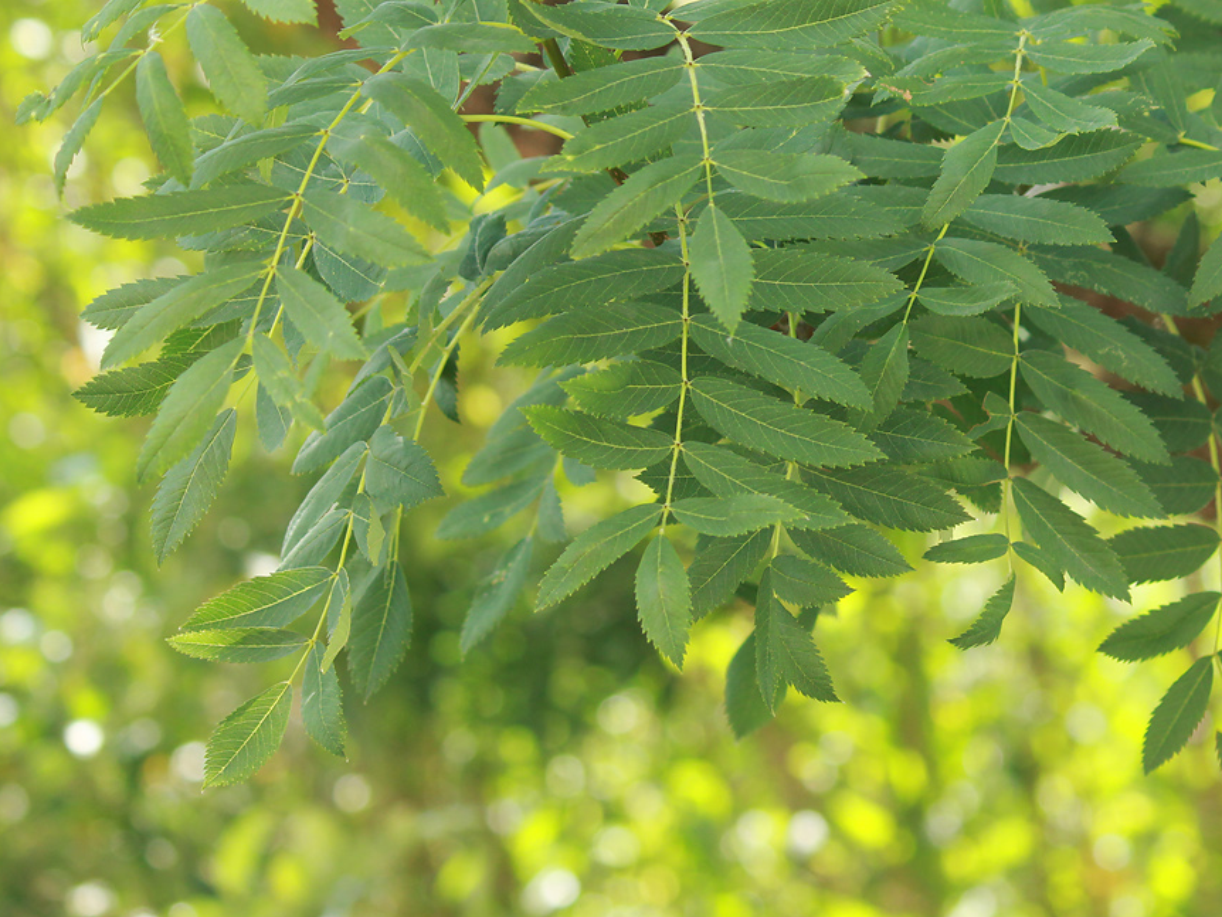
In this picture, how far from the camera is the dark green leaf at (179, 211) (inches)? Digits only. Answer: 13.3
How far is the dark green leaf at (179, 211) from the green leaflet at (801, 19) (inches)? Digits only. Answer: 4.8
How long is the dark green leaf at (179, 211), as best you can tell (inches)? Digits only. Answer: 1.5
